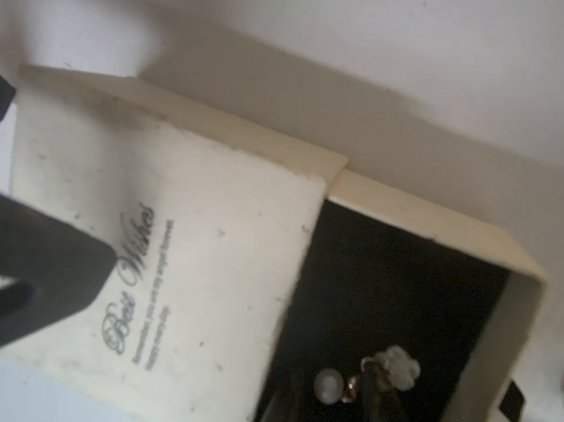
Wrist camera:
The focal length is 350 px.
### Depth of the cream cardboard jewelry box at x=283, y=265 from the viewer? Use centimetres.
The depth is 7.7 cm.

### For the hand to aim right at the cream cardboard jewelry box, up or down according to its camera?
Shift up.

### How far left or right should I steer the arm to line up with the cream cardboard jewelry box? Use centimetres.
Close to 0.9 cm to the left.

